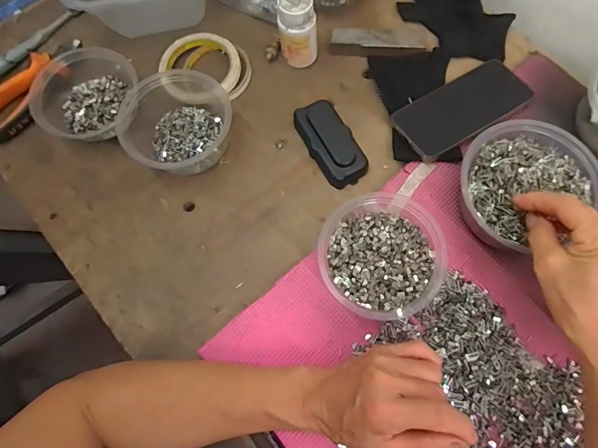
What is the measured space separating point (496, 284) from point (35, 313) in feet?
3.367

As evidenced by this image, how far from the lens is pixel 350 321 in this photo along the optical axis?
15.30 inches

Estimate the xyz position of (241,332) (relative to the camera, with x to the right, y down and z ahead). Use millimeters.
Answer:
(-55, 107, 390)

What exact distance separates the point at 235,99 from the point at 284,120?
0.211ft

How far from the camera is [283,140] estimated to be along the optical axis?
47.0 centimetres

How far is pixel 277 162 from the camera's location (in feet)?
1.505

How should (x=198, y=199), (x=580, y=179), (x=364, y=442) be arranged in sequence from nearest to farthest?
1. (x=364, y=442)
2. (x=580, y=179)
3. (x=198, y=199)

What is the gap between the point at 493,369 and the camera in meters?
0.352

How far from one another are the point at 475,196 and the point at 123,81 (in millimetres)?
427

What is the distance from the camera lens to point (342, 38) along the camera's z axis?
0.480 m

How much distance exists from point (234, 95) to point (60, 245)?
0.836ft

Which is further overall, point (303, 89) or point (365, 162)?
point (303, 89)

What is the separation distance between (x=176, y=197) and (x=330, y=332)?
22.8 cm

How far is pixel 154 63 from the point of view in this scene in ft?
1.655

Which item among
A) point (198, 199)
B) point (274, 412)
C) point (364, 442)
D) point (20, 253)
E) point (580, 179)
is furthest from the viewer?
point (20, 253)

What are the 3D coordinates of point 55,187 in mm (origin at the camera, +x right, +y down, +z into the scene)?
(-270, -41, 458)

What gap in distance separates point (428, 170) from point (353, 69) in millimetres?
168

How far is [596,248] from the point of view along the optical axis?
25.2 centimetres

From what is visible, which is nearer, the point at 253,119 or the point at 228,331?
the point at 228,331

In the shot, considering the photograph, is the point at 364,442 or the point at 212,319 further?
the point at 212,319

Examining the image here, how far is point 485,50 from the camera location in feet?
1.566

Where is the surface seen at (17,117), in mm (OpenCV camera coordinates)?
(-319, -122, 472)

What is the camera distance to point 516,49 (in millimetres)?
476
